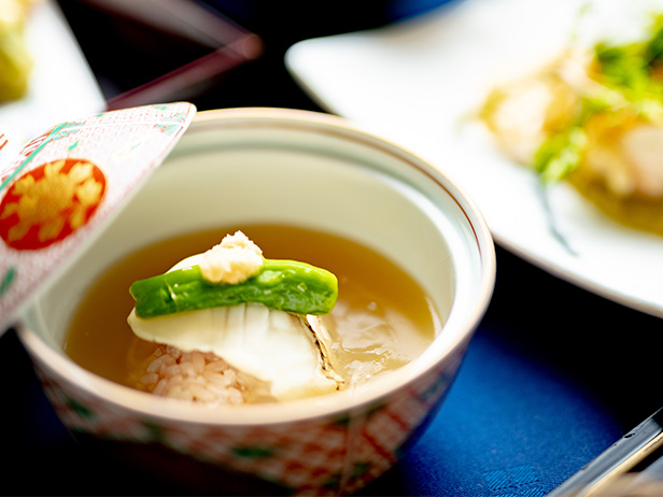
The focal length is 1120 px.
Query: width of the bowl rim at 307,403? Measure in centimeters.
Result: roughly 9.5 centimeters
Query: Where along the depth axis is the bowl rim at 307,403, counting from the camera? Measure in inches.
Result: roughly 9.7 inches
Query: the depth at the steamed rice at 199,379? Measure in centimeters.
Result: roughly 27.5 centimeters
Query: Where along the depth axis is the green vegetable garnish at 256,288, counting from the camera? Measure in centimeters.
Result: roughly 27.9 centimeters
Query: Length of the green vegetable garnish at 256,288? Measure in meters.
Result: roughly 0.052 meters
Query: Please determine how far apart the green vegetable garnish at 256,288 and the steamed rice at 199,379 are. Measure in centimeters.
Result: roughly 2.6 centimeters
